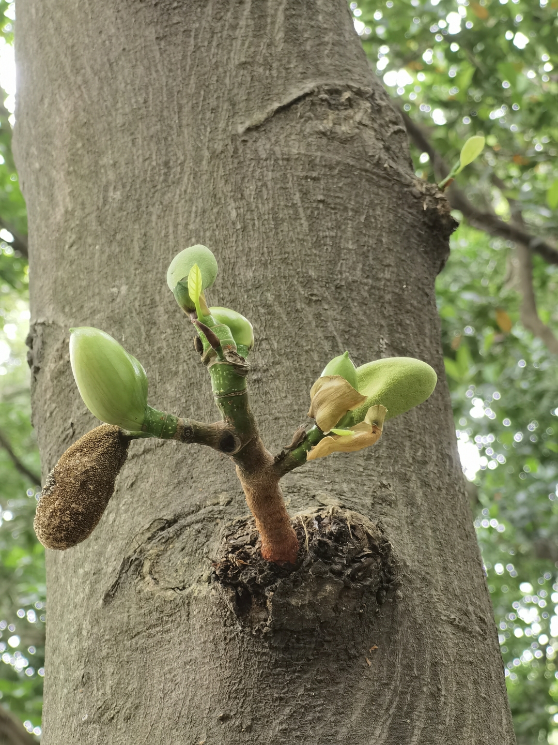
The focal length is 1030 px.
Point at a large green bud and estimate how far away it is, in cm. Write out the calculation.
Pixel: (108, 378)
Edge pixels: (78, 328), (139, 430)
Span in pixels = √((139 - 78)² + (430 - 328)²) = 119 px
Actual span ≈ 5.0 cm
Depth = focal length · actual span / span in pixels = 1030 · 5.0 / 119 = 43.3 cm
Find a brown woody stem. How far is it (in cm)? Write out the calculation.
Pixel: (243, 450)
Edge pixels: (198, 323), (296, 555)
Span in pixels = √((296 - 198)² + (555 - 323)²) = 252 px
Actual span ≈ 11.0 cm
Depth = focal length · actual span / span in pixels = 1030 · 11.0 / 252 = 45.0 cm
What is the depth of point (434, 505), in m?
0.61
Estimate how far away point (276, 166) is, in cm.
70.1
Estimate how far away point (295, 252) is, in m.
0.67
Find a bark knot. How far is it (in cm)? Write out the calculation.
Pixel: (315, 576)
Edge pixels: (214, 586), (394, 562)
Span in pixels = √((394 - 214)² + (586 - 562)²) = 182 px
Actual span ≈ 9.3 cm
Depth = focal length · actual span / span in pixels = 1030 · 9.3 / 182 = 52.6 cm
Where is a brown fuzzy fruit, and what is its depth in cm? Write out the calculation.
Pixel: (79, 488)
Edge pixels: (47, 548), (115, 427)
Span in pixels = √((115 - 47)² + (548 - 427)²) = 139 px
Actual span ≈ 6.4 cm
Depth = focal length · actual span / span in pixels = 1030 · 6.4 / 139 = 47.4 cm
